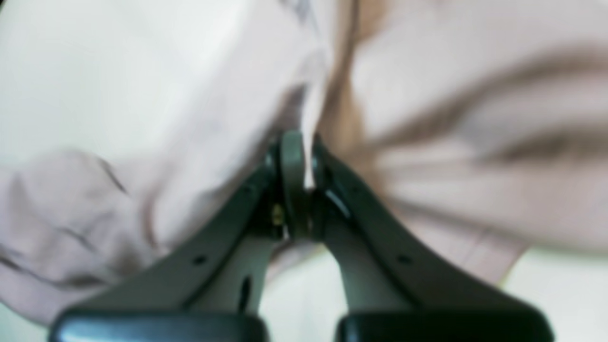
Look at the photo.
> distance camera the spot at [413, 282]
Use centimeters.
Roughly 5.1 centimeters.
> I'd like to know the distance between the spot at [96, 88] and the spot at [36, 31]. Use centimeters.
Just about 13.8 centimeters.
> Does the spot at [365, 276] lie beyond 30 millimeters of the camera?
Yep
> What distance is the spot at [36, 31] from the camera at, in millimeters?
I'd say 269 millimeters.
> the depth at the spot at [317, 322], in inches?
I'd estimate 5.7 inches.
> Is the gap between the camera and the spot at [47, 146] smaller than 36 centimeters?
Yep
